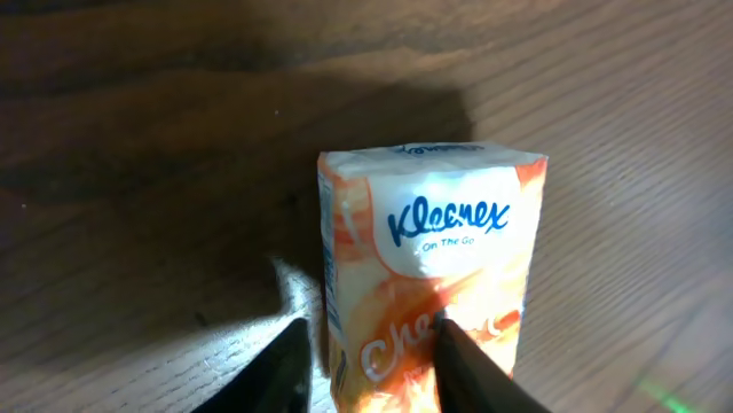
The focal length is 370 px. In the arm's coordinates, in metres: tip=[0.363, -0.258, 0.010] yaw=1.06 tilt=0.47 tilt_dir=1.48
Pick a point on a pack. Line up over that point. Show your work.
Pack: pixel (431, 275)
Going straight down, the gripper lands at: (365, 338)
Error right in the image: about 0.009 m
Error up in the image: about 0.021 m
Image right, in the arm's axes = (cos(yaw), sin(yaw)) = (cos(1.06), sin(1.06)) = (0.489, 0.872)
Image up, in the arm's axes = (-sin(yaw), cos(yaw)) = (-0.872, 0.489)
Move = error right * image right + error up * image up = 0.009 * (0.489, 0.872) + 0.021 * (-0.872, 0.489) = (-0.014, 0.018) m
Goal = tip + move = (0.363, -0.258) + (-0.014, 0.018) = (0.349, -0.240) m
Distance to move = sqrt((-0.014)^2 + 0.018^2) = 0.023 m
Lined up already (within 0.02 m)? 0.023 >= 0.02, so no
